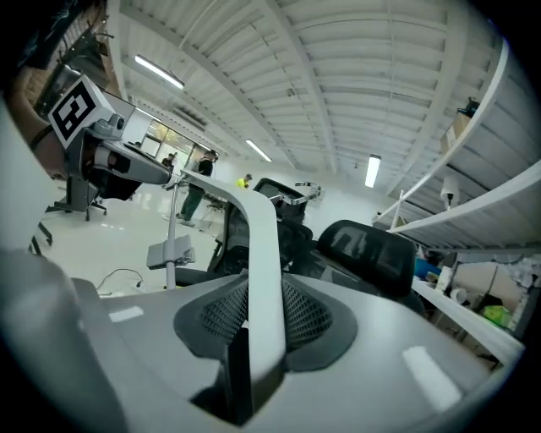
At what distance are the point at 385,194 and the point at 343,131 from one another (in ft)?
6.42

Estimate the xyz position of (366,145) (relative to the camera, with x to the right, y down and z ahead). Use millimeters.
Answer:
(1750, -1203, 1797)

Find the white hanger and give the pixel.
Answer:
(263, 245)

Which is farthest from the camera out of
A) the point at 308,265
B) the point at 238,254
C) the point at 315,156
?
the point at 315,156

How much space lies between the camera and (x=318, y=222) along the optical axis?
127.97 inches

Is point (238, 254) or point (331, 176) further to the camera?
point (331, 176)

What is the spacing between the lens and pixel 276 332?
0.245 feet

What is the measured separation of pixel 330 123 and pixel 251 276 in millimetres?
2549

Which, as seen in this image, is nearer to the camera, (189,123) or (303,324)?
(303,324)

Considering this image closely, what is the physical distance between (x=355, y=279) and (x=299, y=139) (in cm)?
309.9

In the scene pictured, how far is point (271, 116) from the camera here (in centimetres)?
226.4

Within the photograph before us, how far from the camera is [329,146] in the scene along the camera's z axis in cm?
220.0

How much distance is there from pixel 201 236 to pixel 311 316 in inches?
100.97

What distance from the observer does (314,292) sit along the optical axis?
0.07 meters

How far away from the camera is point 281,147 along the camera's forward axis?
10.518 feet

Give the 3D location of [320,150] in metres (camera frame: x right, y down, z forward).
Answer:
(1.245, -1.480, 2.738)

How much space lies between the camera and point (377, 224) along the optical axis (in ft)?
7.34

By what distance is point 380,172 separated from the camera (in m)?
2.12
